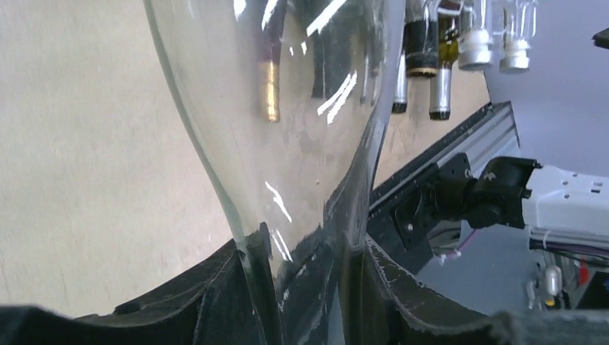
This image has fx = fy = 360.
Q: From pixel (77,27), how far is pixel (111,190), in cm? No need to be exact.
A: 13 centimeters
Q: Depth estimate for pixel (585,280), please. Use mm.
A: 909 millimeters
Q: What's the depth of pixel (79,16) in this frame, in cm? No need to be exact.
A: 30 centimeters
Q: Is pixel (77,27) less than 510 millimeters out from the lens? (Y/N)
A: Y
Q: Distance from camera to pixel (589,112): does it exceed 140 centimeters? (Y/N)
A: N
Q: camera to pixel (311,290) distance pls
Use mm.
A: 88 millimeters
